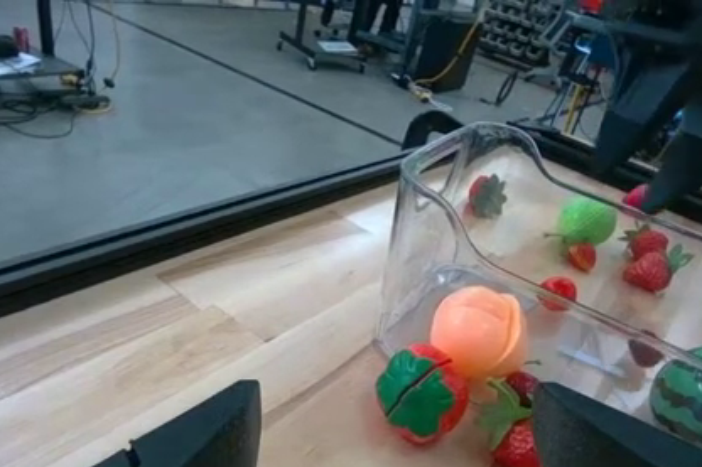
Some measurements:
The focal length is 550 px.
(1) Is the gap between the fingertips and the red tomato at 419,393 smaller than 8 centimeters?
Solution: No
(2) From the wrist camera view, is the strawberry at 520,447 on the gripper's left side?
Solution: No
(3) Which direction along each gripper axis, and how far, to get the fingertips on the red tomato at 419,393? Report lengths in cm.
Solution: You'd move 2.3 centimeters to the right, 7.3 centimeters down and 13.8 centimeters forward.
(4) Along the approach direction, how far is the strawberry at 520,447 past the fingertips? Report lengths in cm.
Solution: About 13.8 centimeters.
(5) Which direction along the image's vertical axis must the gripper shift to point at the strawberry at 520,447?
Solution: Down, in the camera frame.
